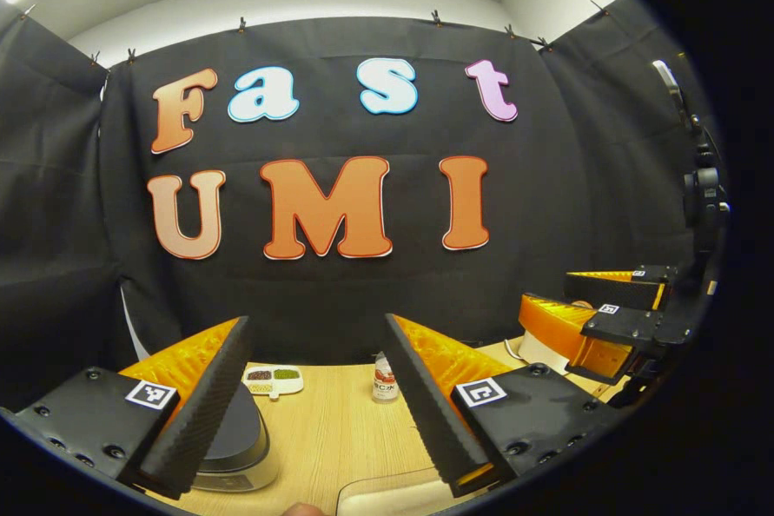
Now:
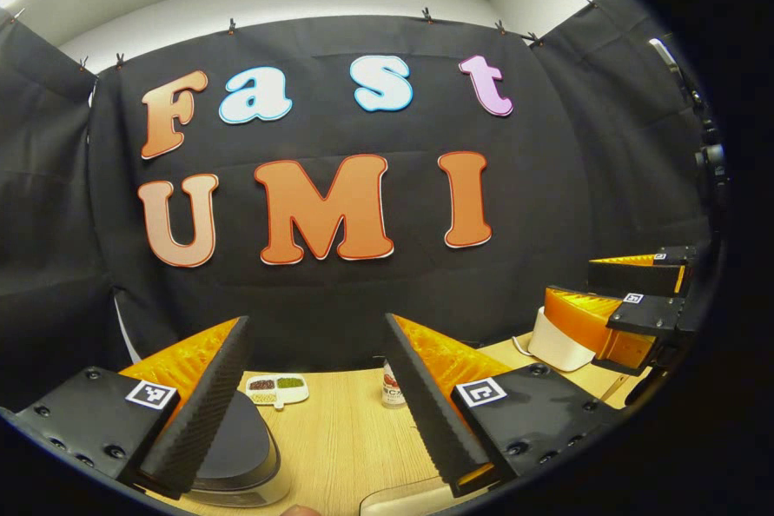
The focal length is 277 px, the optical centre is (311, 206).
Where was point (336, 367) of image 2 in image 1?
[332, 361]
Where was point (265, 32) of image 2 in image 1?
[274, 31]
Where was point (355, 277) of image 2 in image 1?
[354, 274]
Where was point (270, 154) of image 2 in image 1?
[276, 152]
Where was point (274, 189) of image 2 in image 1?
[278, 187]
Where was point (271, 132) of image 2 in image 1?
[278, 131]
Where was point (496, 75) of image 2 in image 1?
[502, 80]
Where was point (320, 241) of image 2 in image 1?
[322, 239]
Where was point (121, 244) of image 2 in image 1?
[129, 235]
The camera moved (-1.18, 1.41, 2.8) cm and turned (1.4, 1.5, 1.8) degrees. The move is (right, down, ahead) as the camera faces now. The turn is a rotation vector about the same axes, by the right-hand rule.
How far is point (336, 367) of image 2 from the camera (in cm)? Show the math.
In image 1: (332, 361)
Lens distortion: too large to triangulate
Estimated depth ≈ 72.0 cm
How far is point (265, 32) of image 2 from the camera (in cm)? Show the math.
In image 1: (274, 31)
Lens distortion: too large to triangulate
Estimated depth ≈ 83.9 cm
